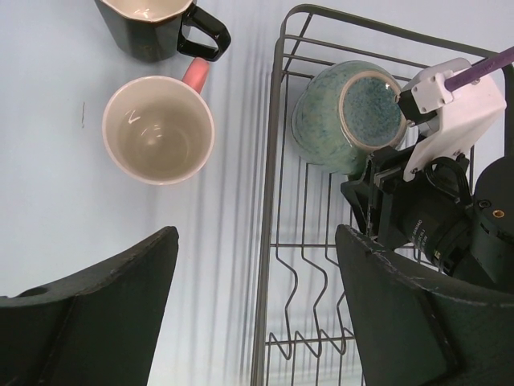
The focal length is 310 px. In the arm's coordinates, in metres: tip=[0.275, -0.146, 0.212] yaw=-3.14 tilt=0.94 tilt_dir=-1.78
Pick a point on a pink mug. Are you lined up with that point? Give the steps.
Pink mug: at (158, 132)
Spot straight below the gripper: (208, 217)
Gap right in the image: about -0.052 m
Gap up in the image: about 0.088 m
Image right, in the arm's axes = (cos(yaw), sin(yaw)) = (cos(-3.14), sin(-3.14)) = (-1.000, -0.002)
Image up, in the arm's axes = (-sin(yaw), cos(yaw)) = (0.002, -1.000)
Move = gap right * image right + gap up * image up = -0.052 * (-1.000, -0.002) + 0.088 * (0.002, -1.000) = (0.052, -0.088) m
Target = tip + move = (0.275, -0.146) + (0.052, -0.088) = (0.327, -0.234) m
Length of the move = sqrt(0.052^2 + (-0.088)^2) = 0.102 m
Lined up (within 0.02 m)? 0.102 >= 0.02, so no
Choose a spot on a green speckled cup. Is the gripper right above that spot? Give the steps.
Green speckled cup: at (329, 121)
Spot straight below the gripper: (208, 217)
Gap right in the image: about 0.092 m
Gap up in the image: about 0.084 m
Image right, in the arm's axes = (cos(yaw), sin(yaw)) = (cos(-3.14), sin(-3.14)) = (-1.000, -0.002)
Image up, in the arm's axes = (-sin(yaw), cos(yaw)) = (0.002, -1.000)
Move = gap right * image right + gap up * image up = 0.092 * (-1.000, -0.002) + 0.084 * (0.002, -1.000) = (-0.092, -0.084) m
Target = tip + move = (0.275, -0.146) + (-0.092, -0.084) = (0.183, -0.230) m
Length of the move = sqrt((-0.092)^2 + (-0.084)^2) = 0.125 m
Lined up (within 0.02 m)? 0.125 >= 0.02, so no
